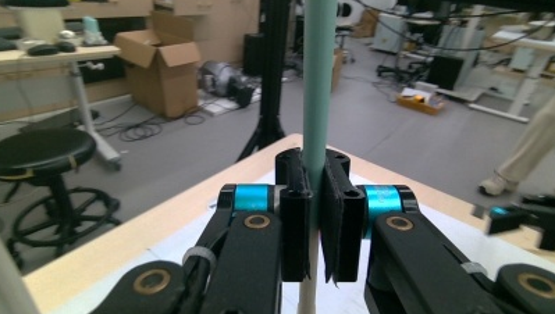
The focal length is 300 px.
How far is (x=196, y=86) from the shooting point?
2.306 meters

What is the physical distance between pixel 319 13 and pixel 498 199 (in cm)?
207.0

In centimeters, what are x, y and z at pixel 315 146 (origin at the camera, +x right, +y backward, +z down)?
(1.1, -8.7, -0.3)

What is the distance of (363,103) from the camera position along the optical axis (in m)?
2.855

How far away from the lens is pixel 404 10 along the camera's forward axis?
354.1cm

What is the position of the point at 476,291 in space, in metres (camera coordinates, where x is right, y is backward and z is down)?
(0.034, -0.051, 0.023)

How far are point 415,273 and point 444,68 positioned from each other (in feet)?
12.012

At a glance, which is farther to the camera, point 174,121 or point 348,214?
point 174,121

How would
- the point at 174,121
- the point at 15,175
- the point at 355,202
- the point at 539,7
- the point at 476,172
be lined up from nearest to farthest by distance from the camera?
the point at 355,202 → the point at 539,7 → the point at 15,175 → the point at 476,172 → the point at 174,121

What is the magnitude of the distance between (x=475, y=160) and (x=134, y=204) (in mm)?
2155

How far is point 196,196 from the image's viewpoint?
53.9 cm

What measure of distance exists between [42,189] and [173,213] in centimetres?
134.4

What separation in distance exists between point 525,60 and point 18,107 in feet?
15.286

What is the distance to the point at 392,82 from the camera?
11.556 feet

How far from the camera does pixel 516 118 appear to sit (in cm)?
279.1

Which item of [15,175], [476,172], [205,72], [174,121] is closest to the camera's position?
[15,175]

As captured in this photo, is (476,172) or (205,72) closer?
(476,172)

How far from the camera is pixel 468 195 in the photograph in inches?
67.38

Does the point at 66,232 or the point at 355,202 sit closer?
the point at 355,202

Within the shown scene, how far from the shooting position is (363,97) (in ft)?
9.778

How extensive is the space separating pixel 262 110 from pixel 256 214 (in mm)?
1426

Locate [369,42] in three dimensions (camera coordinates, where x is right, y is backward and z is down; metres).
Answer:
(1.500, -4.923, -1.875)

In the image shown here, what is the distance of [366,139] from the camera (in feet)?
7.231
